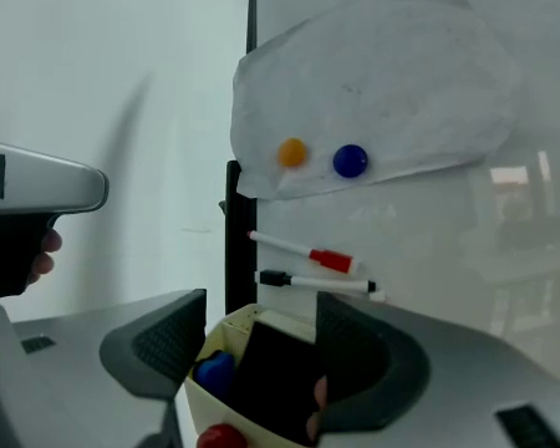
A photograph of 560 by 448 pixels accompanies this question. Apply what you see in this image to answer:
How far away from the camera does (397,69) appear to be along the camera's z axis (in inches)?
4.73

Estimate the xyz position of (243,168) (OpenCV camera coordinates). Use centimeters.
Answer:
(-4.1, -6.3, 20.5)

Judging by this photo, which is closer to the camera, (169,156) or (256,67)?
(256,67)

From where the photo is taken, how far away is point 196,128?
0.49m

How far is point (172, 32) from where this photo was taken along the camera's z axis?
0.38 metres

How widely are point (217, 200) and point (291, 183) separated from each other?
0.44 metres

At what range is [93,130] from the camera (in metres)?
0.26

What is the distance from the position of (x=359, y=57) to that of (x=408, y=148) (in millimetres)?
101

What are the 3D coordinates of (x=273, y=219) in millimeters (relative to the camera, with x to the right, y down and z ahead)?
(-7, -4, 194)

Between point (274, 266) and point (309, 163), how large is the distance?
108 mm

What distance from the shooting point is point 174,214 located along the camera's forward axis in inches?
17.48

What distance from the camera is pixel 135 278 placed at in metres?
0.35

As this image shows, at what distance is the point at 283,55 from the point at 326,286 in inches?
10.06

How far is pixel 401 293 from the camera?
0.14 m

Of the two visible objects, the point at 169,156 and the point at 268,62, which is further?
the point at 169,156

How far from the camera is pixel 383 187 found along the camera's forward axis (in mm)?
142

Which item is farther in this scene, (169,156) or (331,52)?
(169,156)

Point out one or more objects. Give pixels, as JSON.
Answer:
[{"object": "black eraser", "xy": [278, 380]}, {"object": "blue magnet", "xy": [214, 372]}]
